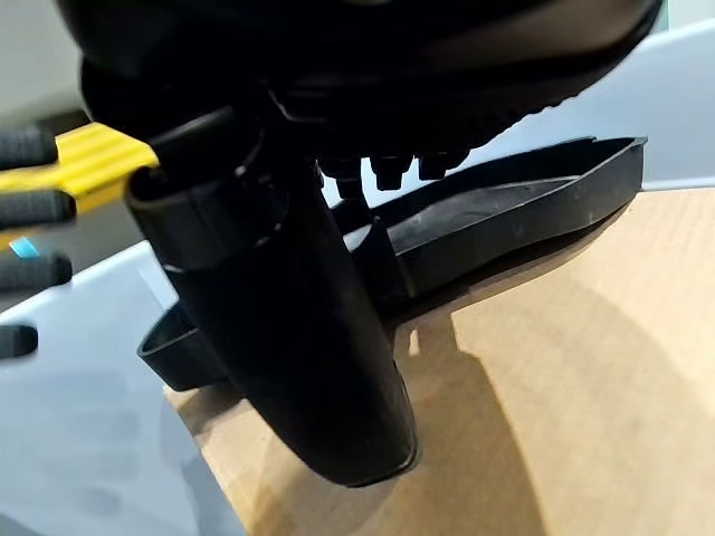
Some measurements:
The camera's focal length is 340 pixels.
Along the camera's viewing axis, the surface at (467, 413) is 4.1 in out.
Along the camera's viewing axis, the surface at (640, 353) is 3.9 in out.
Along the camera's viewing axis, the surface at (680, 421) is 3.2 in out.
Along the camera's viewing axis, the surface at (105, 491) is 8.6 in out.
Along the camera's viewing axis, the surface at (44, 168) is 5.1 in out.
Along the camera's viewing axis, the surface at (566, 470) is 3.2 in out.
